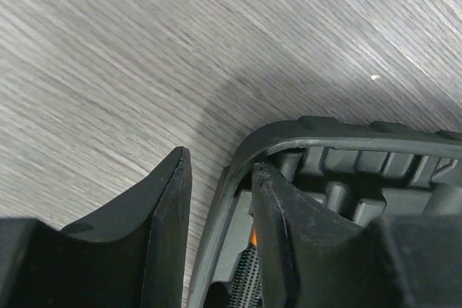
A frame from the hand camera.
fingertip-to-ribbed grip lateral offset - 1.1 cm right
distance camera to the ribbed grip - 17.2 cm
